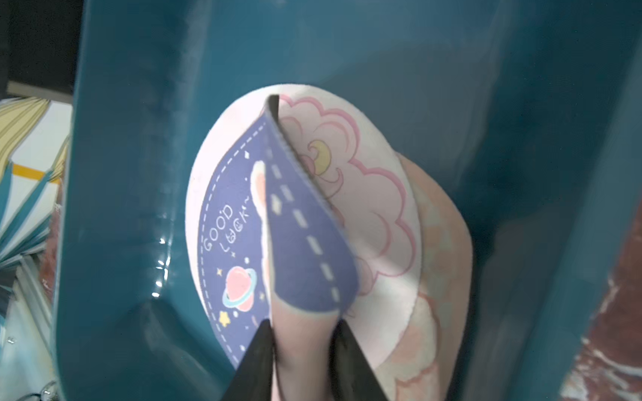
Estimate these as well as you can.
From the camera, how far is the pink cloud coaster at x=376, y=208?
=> 13.1 cm
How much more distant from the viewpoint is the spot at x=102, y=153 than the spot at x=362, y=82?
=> 2.6 cm
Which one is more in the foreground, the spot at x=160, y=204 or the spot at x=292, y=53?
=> the spot at x=292, y=53
